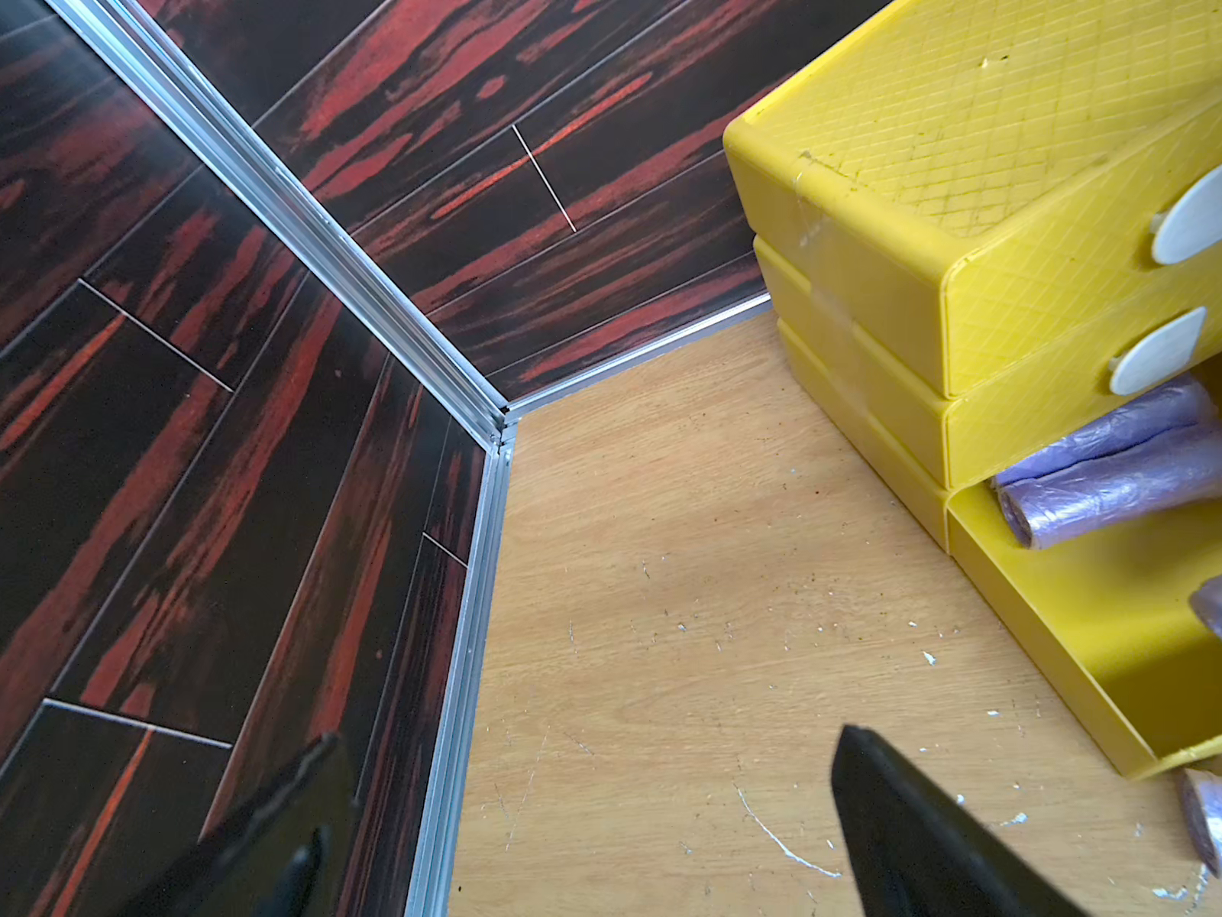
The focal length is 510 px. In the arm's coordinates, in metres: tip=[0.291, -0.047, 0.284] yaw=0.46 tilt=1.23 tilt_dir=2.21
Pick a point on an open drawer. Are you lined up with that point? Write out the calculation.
Open drawer: at (1120, 636)
Where the gripper would land if it went straight down: (821, 877)
Gap right in the picture ≈ 0.182 m
Gap up in the picture ≈ 0.090 m
Picture right, in the arm's axes = (cos(yaw), sin(yaw)) = (cos(0.46), sin(0.46)) = (0.896, 0.444)
Picture up, in the arm's axes = (-sin(yaw), cos(yaw)) = (-0.444, 0.896)
Move = gap right × picture right + gap up × picture up = 0.182 × (0.896, 0.444) + 0.090 × (-0.444, 0.896) = (0.123, 0.161) m
Target = tip + move = (0.291, -0.047) + (0.123, 0.161) = (0.414, 0.114) m
Length of the move = √(0.123² + 0.161²) = 0.203 m
Lined up (within 0.02 m)? 0.203 ≥ 0.02, so no
